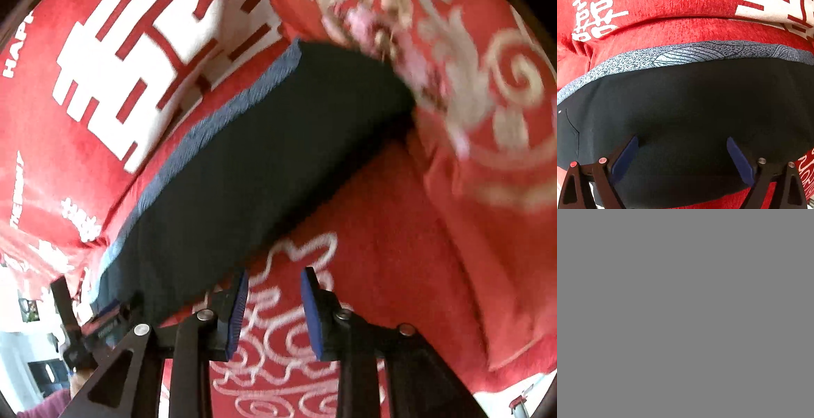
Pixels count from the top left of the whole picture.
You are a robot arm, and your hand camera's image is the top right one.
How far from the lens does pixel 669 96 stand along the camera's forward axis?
12.0cm

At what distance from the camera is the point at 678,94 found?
0.393ft

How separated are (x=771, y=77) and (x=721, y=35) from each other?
0.298ft

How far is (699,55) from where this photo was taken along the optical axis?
0.13 meters

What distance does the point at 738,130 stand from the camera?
106 millimetres

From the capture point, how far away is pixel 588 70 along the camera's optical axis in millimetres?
198

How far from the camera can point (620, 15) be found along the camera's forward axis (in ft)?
0.42

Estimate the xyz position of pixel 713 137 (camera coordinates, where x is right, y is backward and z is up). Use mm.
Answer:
(26, -106, -31)

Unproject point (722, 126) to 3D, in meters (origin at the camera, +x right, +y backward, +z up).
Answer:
(0.036, -0.108, -0.021)

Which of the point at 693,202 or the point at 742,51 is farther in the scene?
the point at 742,51

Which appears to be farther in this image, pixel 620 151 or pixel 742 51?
pixel 742 51

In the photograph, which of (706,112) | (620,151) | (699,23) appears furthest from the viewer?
(699,23)

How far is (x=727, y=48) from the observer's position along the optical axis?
0.13m

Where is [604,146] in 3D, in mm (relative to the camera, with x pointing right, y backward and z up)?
(-95, -109, -50)

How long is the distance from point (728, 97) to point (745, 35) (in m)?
0.11

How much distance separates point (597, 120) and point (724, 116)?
0.15m

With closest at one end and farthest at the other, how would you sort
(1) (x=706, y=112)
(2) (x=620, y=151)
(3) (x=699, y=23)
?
1. (2) (x=620, y=151)
2. (1) (x=706, y=112)
3. (3) (x=699, y=23)

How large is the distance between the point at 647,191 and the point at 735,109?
0.12 m

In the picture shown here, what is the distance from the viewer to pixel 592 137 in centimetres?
11.3

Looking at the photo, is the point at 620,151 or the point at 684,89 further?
the point at 684,89

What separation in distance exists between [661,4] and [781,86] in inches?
7.81

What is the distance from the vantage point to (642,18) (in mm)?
141

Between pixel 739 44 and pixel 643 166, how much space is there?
0.596 ft
